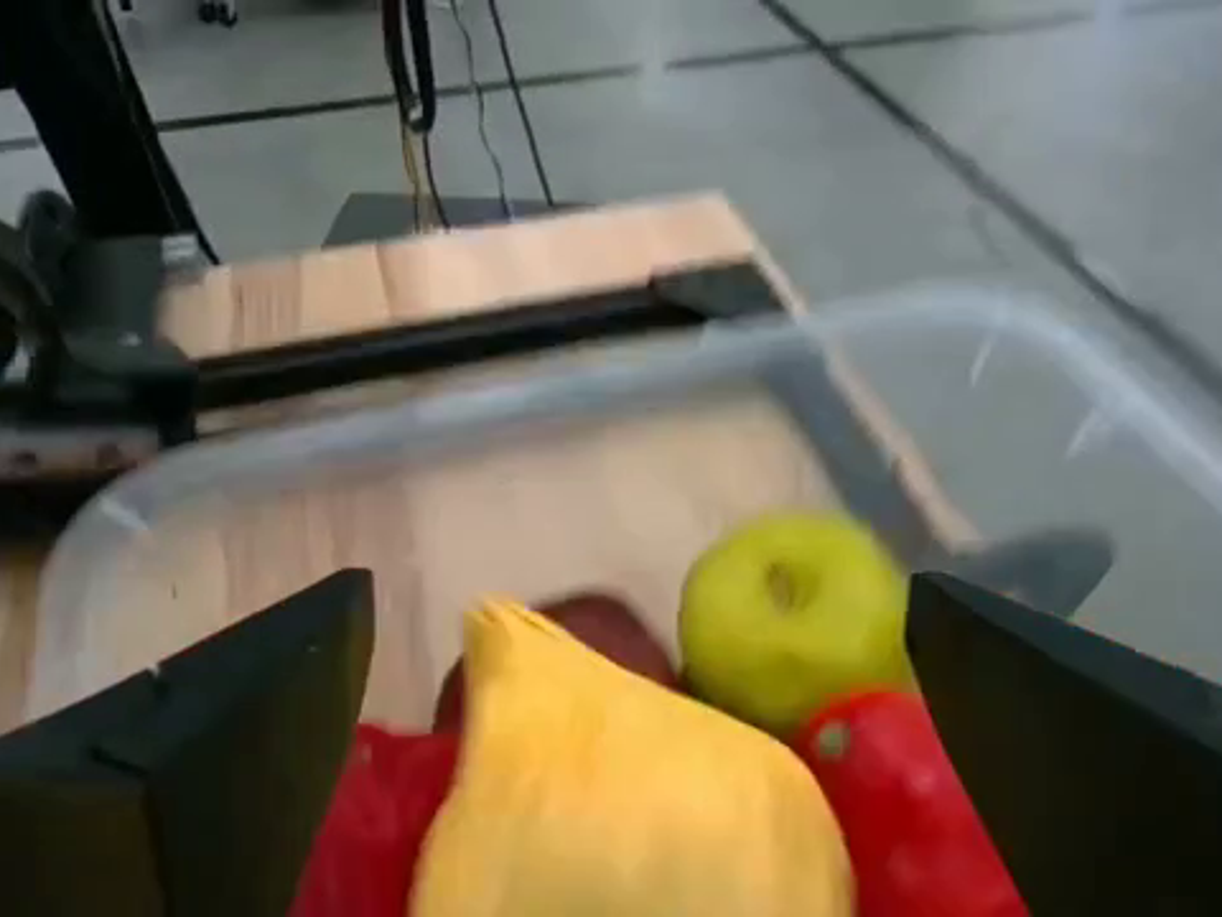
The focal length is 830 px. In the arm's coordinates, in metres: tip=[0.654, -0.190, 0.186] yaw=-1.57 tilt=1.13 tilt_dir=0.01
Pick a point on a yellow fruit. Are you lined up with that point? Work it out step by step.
Yellow fruit: at (617, 780)
Where the gripper would land, going straight down: (632, 749)
Offset right in the image ≈ -0.003 m
Offset up in the image ≈ -0.005 m
Image right, in the arm's axes = (cos(yaw), sin(yaw)) = (cos(-1.57), sin(-1.57)) = (0.001, -1.000)
Image up, in the arm's axes = (-sin(yaw), cos(yaw)) = (1.000, 0.001)
Move = offset right × image right + offset up × image up = -0.003 × (0.001, -1.000) + (-0.005) × (1.000, 0.001) = (-0.005, 0.003) m
New position = tip + move = (0.654, -0.190) + (-0.005, 0.003) = (0.649, -0.187) m
Length of the move = √((-0.005)² + 0.003²) = 0.006 m
Lined up (within 0.02 m)? 0.006 < 0.02, so yes
